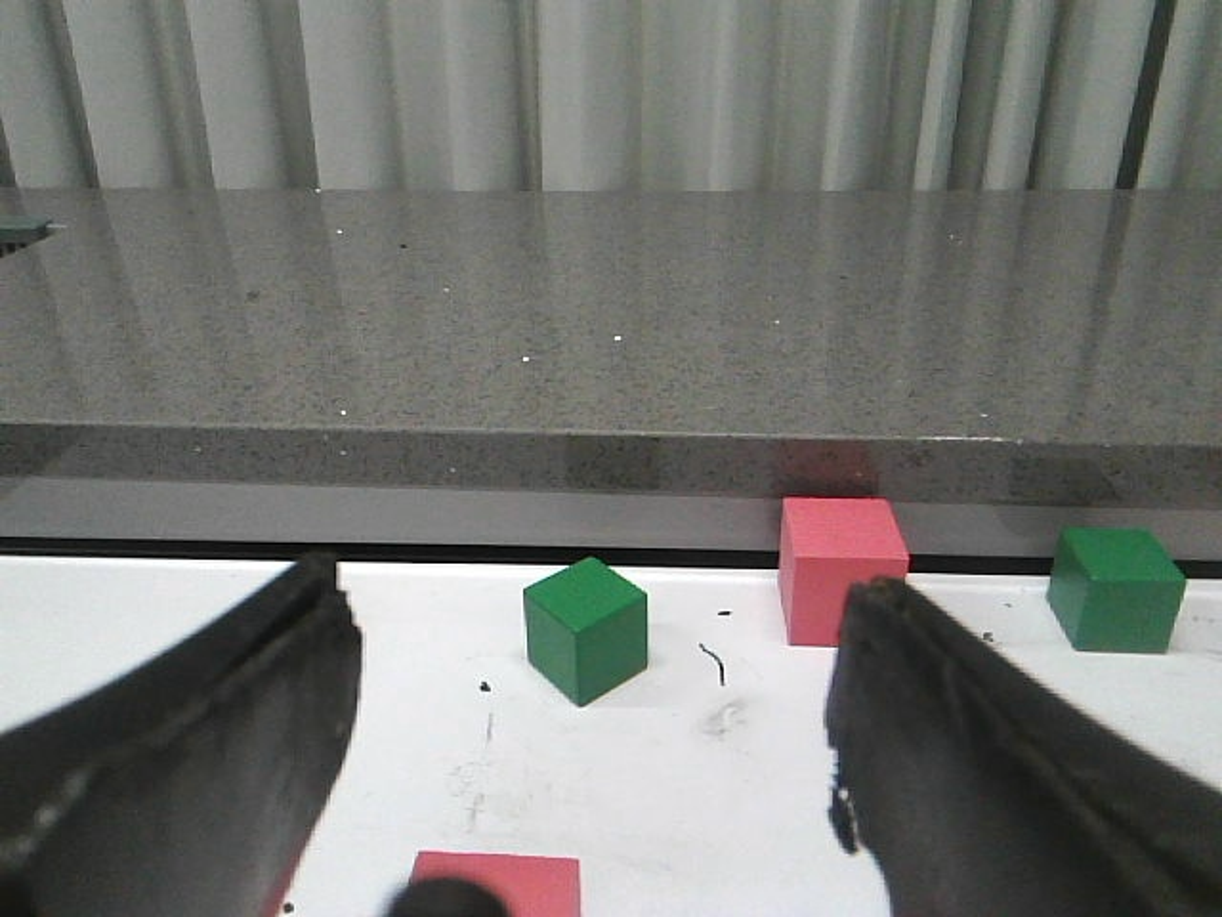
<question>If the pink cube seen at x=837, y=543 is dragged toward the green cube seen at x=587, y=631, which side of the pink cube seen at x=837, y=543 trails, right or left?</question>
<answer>Right</answer>
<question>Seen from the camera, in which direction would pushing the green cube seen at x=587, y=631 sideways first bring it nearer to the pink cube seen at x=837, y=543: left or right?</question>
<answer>Right</answer>
